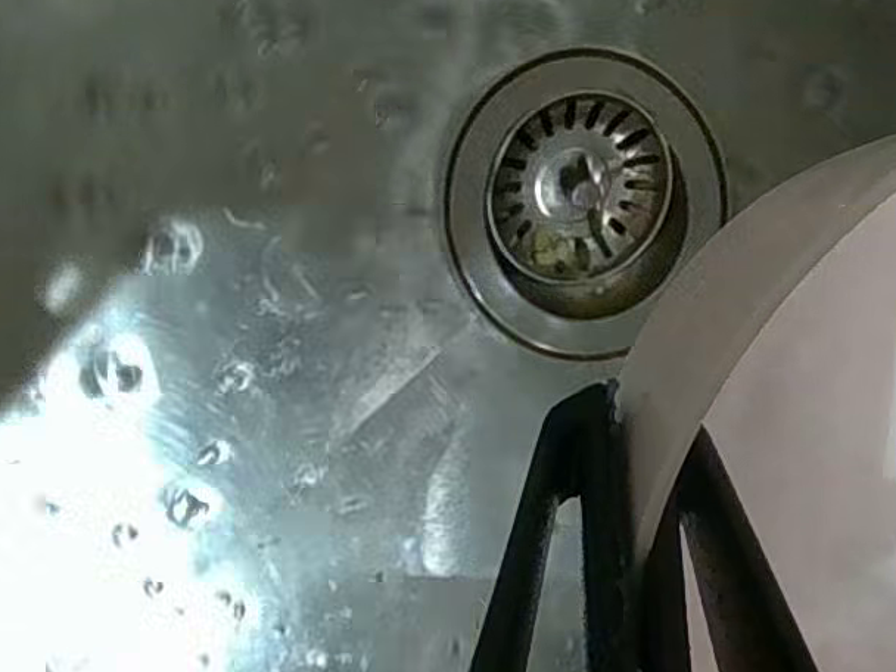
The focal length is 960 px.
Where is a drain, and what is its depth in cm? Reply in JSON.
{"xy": [585, 199], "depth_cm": 38.3}
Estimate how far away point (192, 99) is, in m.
0.332
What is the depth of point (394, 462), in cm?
37.7
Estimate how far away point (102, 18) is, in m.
0.319
